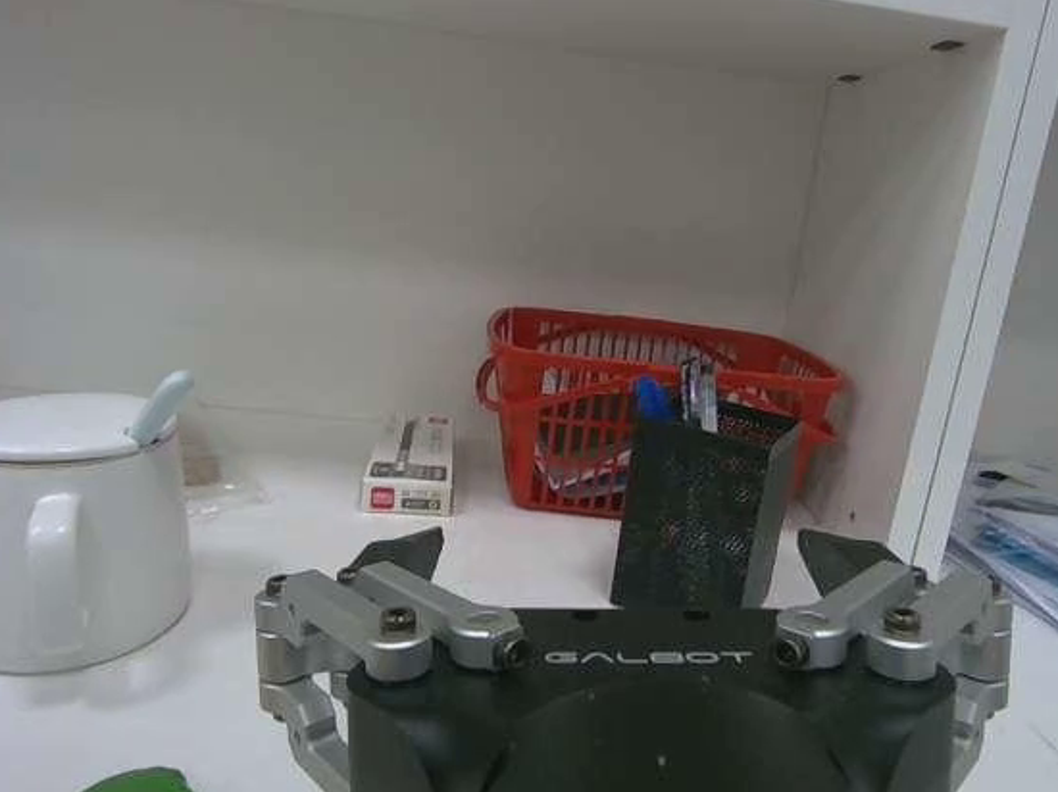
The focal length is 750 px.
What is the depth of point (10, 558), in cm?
27.9
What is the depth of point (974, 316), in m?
0.41
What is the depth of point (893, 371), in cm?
45.9
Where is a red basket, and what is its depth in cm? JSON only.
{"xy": [566, 366], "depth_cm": 45.8}
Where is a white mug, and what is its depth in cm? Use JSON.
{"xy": [83, 529], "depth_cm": 28.5}
